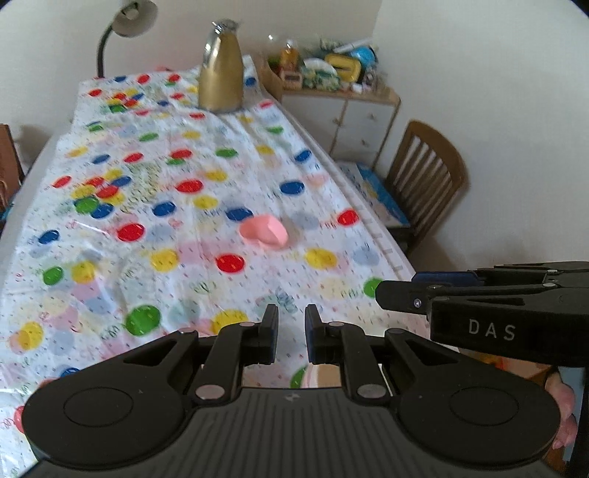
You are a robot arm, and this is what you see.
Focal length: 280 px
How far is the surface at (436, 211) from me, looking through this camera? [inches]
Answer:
37.7 inches.
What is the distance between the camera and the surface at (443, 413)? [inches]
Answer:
1.8 inches.
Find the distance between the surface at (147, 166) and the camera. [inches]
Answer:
20.9 inches.
